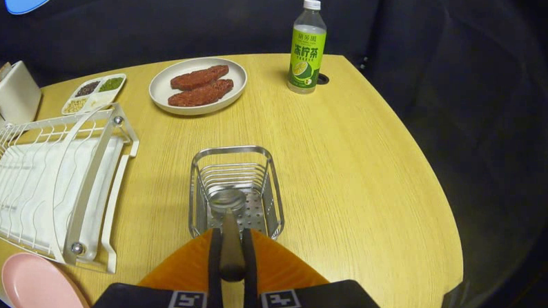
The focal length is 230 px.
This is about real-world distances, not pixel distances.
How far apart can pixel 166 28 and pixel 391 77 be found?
0.784m

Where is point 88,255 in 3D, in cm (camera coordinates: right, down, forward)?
(-21.4, 14.9, 17.8)

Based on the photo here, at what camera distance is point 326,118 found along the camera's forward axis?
1.322 ft

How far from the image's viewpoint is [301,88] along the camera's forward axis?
43.6 cm

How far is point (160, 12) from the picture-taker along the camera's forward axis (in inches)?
17.49

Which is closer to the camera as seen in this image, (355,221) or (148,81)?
(355,221)

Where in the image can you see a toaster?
[10, 93]

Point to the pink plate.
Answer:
[39,293]

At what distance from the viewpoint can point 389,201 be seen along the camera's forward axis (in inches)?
11.63

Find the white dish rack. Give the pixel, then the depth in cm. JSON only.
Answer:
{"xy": [45, 182], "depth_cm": 22.5}

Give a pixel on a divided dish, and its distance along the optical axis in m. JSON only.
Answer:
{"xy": [95, 93], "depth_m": 0.387}

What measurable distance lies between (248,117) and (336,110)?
0.170 m

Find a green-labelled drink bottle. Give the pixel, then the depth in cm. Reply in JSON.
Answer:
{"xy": [307, 47], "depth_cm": 36.1}

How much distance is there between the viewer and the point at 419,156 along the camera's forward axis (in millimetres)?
358

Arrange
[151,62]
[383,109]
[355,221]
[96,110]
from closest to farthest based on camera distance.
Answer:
[96,110]
[355,221]
[383,109]
[151,62]

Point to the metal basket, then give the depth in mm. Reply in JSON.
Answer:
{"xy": [237, 189], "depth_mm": 262}

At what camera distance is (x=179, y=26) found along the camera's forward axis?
0.499 metres

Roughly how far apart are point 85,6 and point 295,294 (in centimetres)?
78.7

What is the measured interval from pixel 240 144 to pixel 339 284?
0.291 meters

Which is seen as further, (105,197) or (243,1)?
(243,1)

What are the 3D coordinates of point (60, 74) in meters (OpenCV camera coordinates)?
(-0.707, -0.308, 0.457)

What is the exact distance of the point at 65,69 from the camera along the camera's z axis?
0.453 m

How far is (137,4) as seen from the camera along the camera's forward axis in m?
0.396
